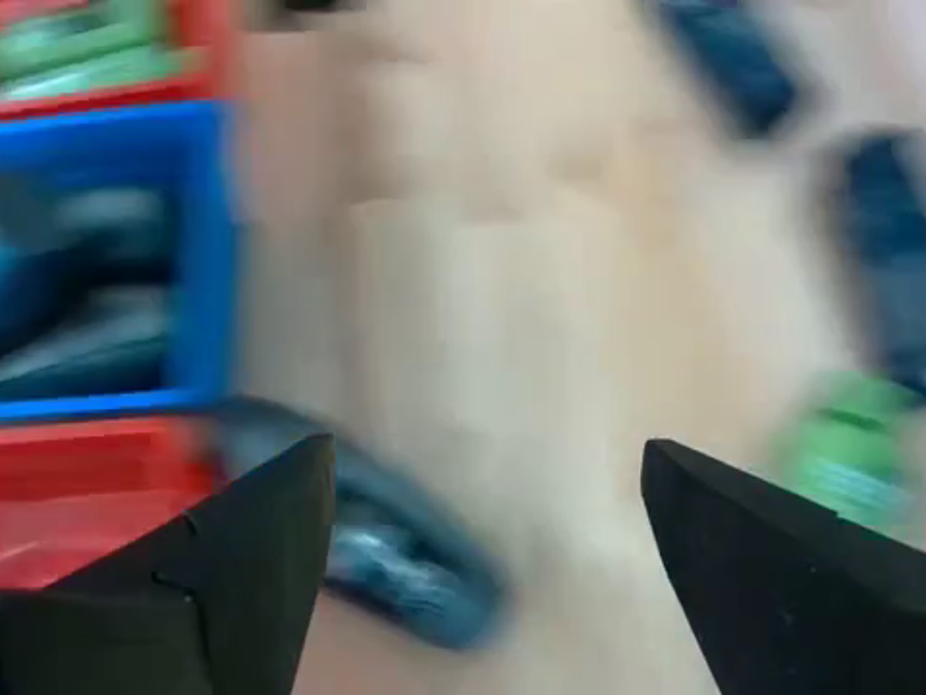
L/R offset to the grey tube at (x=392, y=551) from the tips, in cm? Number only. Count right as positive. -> -2.3
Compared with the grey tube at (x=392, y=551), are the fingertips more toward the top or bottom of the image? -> top
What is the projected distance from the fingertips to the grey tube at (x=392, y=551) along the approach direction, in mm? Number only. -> 68
